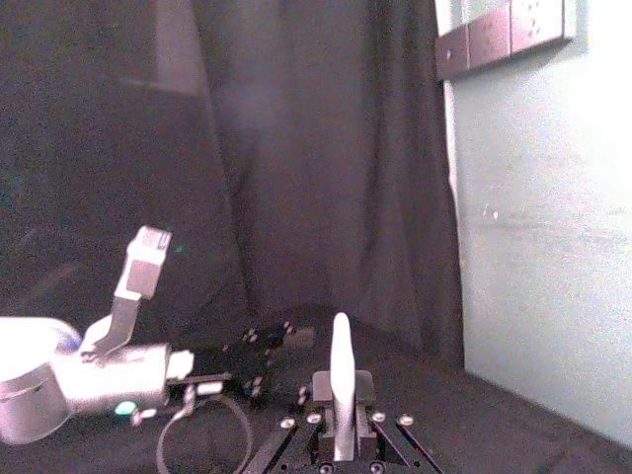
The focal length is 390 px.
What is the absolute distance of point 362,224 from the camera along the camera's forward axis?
88.4 cm

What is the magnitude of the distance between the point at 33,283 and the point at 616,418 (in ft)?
3.48

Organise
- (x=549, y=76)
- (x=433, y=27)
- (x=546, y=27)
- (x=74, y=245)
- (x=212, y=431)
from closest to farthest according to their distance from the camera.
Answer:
(x=212, y=431) → (x=546, y=27) → (x=549, y=76) → (x=74, y=245) → (x=433, y=27)

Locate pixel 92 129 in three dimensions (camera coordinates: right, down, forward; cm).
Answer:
(-39.9, -19.3, 68.9)

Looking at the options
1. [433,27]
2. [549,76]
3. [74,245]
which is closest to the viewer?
[549,76]

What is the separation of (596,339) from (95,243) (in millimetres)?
919

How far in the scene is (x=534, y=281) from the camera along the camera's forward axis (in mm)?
752

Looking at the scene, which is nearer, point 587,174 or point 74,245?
point 587,174

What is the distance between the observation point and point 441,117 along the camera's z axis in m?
0.85

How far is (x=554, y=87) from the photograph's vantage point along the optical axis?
26.08 inches

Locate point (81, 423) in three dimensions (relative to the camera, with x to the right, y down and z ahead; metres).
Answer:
(-0.315, 0.250, 0.519)

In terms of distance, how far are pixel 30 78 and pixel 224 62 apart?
1.071 feet

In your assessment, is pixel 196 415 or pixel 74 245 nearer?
pixel 196 415

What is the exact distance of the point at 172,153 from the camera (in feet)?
2.42

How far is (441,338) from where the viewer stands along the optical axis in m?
0.90

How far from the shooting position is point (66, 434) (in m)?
0.50

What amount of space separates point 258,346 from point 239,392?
52 mm

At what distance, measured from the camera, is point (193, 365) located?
14.86 inches

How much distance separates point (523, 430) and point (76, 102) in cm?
82.5

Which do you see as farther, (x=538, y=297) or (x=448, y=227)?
(x=448, y=227)

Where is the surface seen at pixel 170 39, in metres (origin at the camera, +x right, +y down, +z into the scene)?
(-0.264, -0.360, 0.701)

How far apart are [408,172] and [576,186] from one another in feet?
1.05

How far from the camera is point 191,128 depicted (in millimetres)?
741
